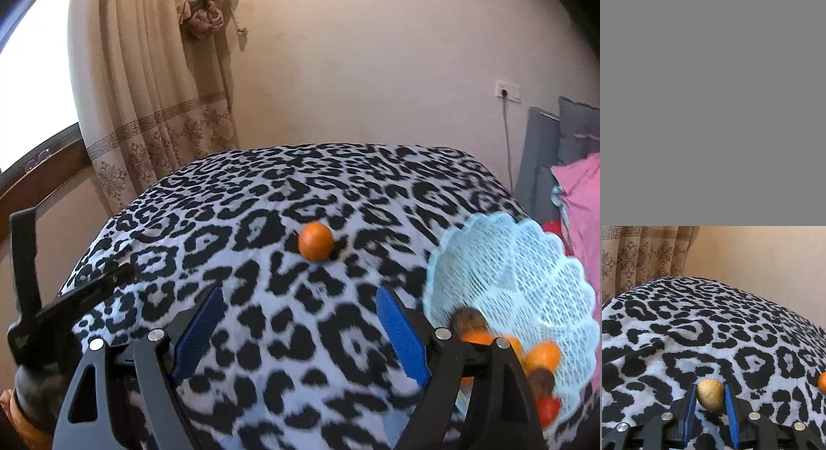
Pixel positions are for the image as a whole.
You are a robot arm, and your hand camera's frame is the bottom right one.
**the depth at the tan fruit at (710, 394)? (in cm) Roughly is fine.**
11

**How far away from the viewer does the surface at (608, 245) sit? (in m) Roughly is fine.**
0.34

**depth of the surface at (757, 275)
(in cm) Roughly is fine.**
104

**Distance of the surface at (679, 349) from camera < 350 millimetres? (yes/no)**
yes

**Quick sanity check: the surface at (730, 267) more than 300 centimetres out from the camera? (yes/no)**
no

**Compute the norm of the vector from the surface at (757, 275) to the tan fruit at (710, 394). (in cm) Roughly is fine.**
112

